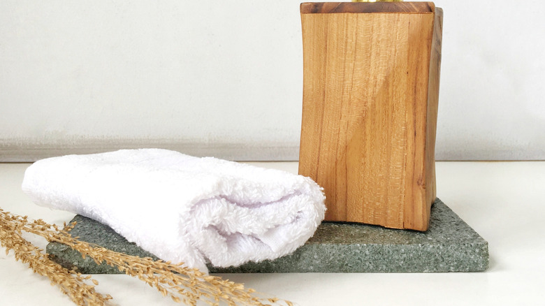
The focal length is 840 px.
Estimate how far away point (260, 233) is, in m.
0.468
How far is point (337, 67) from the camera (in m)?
0.537
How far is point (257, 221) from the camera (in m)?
0.466
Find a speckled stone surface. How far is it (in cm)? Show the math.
Pixel: (330, 248)
Edges: (47, 251), (487, 248)
Size in the image = √((487 - 47)² + (251 - 248)²) = 440 px
True size ≈ 26.2 cm
Depth = focal length × true size / size in the image = 840 × 26.2 / 440 = 50.0 cm
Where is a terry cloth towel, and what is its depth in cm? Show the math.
Pixel: (184, 203)
Edges: (24, 178), (318, 224)
Size in the image = √((318 - 24)² + (224 - 178)²) = 298 px
True size ≈ 16.9 cm
Depth = focal length × true size / size in the image = 840 × 16.9 / 298 = 47.6 cm
